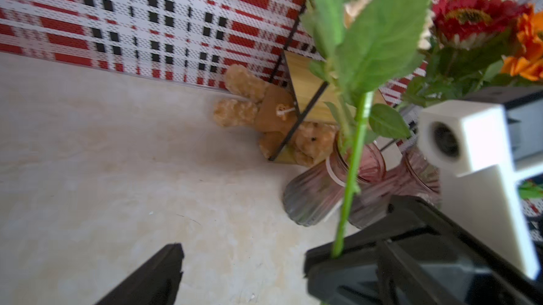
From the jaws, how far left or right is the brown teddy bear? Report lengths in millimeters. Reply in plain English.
Best guess: 24 mm to the left.
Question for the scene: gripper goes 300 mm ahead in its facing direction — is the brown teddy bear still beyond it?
Yes.
